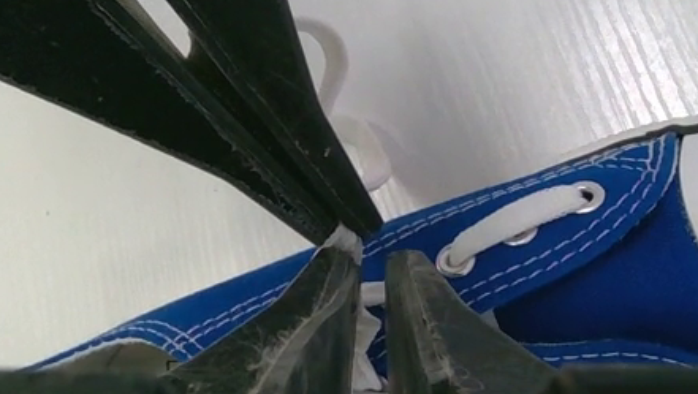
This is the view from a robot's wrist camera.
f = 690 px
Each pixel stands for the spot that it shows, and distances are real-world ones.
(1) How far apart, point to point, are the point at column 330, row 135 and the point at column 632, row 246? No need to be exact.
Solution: ~73 mm.
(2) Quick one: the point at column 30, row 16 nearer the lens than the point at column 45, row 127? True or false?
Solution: True.
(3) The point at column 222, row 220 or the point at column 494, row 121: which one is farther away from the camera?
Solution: The point at column 222, row 220.
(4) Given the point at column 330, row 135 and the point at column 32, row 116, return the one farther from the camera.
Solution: The point at column 32, row 116.
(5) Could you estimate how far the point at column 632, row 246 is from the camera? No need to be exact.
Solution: ~150 mm.
